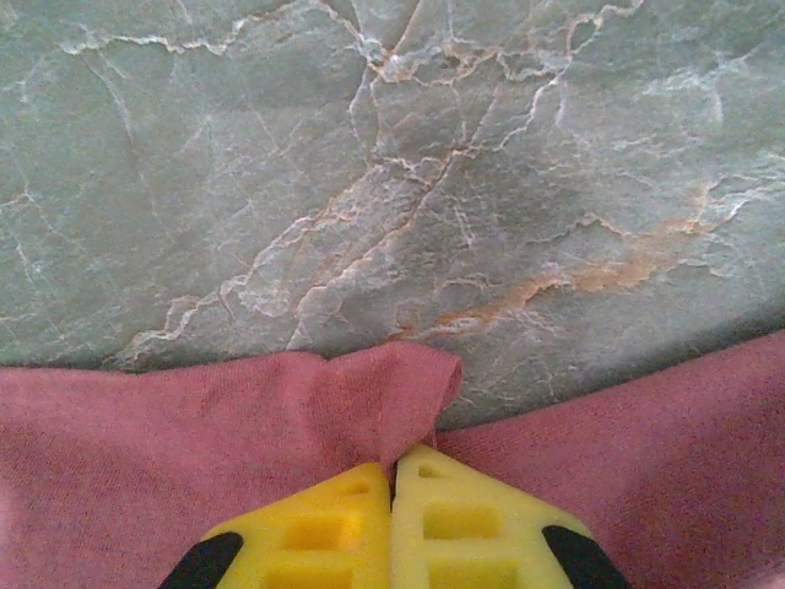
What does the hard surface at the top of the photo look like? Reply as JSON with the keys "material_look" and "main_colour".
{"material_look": "stone or marble", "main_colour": "grey-green"}
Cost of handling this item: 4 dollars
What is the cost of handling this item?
The cost of handling this item is 4 dollars.
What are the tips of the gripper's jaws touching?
The pinkish-red fabric
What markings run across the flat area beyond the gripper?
It has irregular white and rusty orange veins running across it.
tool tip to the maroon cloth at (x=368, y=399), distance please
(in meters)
I estimate 0.017 metres.
